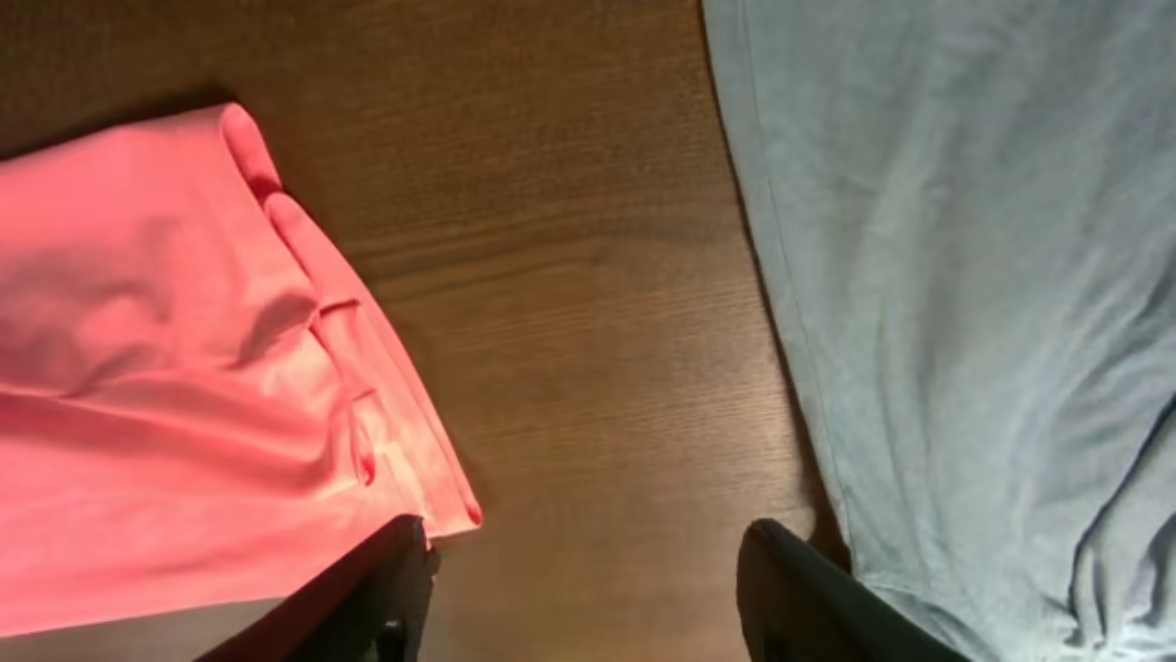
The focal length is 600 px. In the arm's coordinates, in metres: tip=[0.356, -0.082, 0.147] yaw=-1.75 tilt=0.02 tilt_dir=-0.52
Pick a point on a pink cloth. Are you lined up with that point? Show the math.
Pink cloth: at (223, 433)
Where the gripper would land: (583, 259)
Error right in the picture ~ -0.145 m
Error up in the picture ~ -0.064 m
Picture right, in the arm's axes = (cos(yaw), sin(yaw)) = (cos(-1.75), sin(-1.75)) = (-0.178, -0.984)
Picture up, in the arm's axes = (-sin(yaw), cos(yaw)) = (0.984, -0.178)
Move = error right * picture right + error up * picture up = -0.145 * (-0.178, -0.984) + (-0.064) * (0.984, -0.178) = (-0.037, 0.154) m
Target = tip + move = (0.356, -0.082) + (-0.037, 0.154) = (0.319, 0.072) m
Distance to move = sqrt((-0.037)**2 + 0.154**2) = 0.158 m
Lined up (within 0.02 m)? 0.158 >= 0.02, so no
